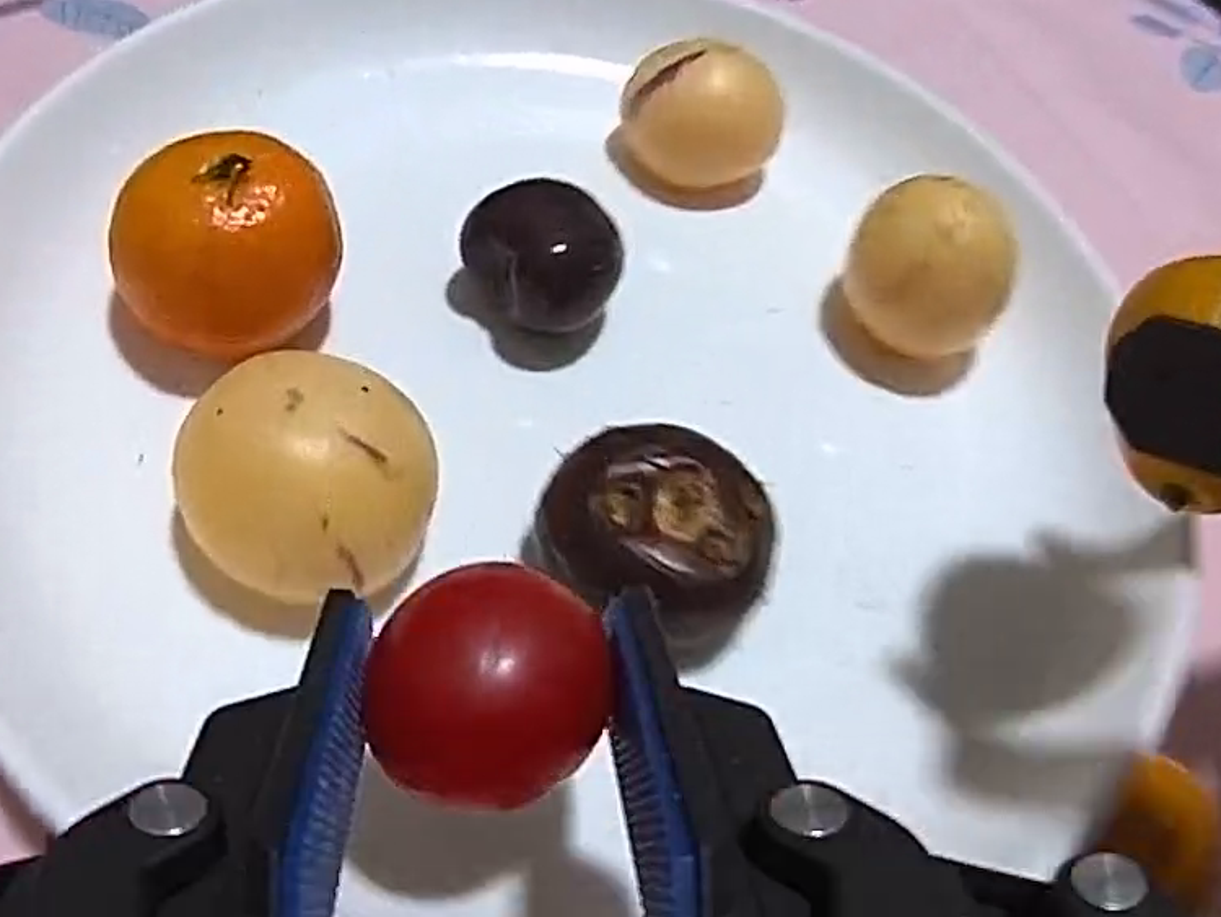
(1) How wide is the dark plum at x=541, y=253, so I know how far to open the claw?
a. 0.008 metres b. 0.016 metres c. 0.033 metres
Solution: c
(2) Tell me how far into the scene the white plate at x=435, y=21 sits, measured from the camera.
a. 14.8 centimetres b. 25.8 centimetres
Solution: b
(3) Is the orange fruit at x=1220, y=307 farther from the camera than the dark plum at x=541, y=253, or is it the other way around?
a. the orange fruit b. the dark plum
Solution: b
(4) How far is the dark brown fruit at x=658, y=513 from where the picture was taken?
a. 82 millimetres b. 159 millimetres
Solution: b
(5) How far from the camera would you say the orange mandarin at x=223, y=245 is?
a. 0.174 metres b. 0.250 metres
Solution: a
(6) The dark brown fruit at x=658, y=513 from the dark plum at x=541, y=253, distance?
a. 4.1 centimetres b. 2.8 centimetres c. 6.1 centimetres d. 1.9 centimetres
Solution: c
